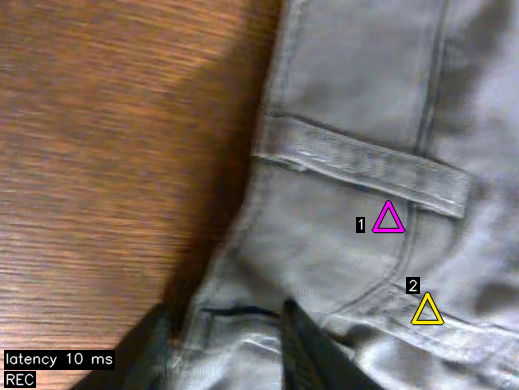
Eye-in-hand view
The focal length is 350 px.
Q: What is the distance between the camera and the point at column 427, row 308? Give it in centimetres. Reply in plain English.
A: Maybe 12.0 cm.
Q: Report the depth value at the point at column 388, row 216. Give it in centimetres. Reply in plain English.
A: Its depth is about 10.8 cm.
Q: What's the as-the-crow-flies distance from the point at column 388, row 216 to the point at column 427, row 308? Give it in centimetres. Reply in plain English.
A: My estimate is 3.7 cm.
